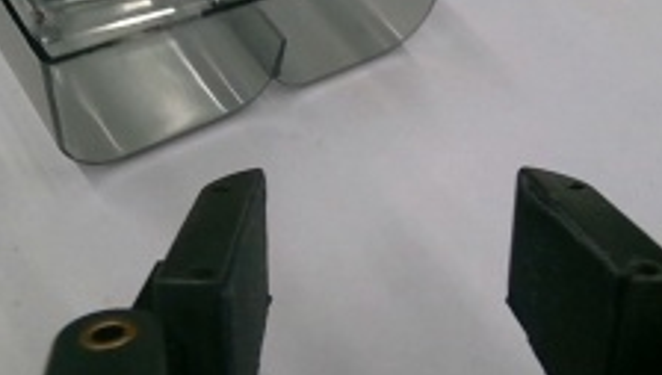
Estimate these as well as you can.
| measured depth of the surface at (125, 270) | 153 millimetres |
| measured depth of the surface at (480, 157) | 199 millimetres |
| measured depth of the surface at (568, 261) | 81 millimetres |
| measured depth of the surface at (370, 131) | 193 millimetres |
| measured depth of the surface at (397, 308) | 165 millimetres |
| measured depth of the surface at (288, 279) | 162 millimetres |
